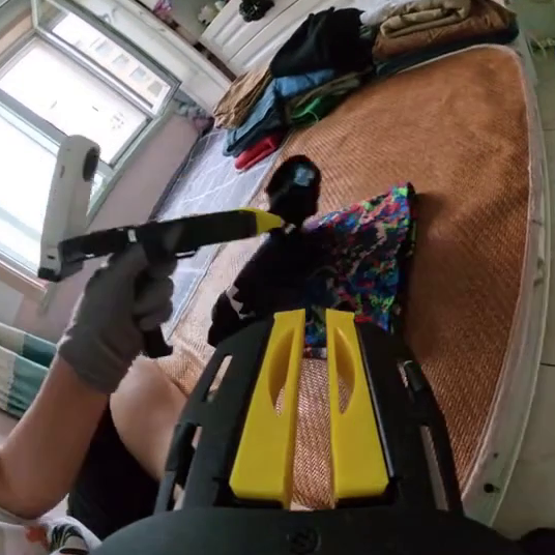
Find the distance between point (298, 115) and the camera. Roughly is fine.
Answer: ~95 centimetres.
Find the distance between point (134, 172) and the camera. Roughly is fine.
Answer: ~243 centimetres.
Find the distance between point (409, 257) and the camera. Roughly is fine.
Answer: ~35 centimetres.
Find the distance between point (357, 128) and the camera. Roughly is fine.
Answer: ~71 centimetres.
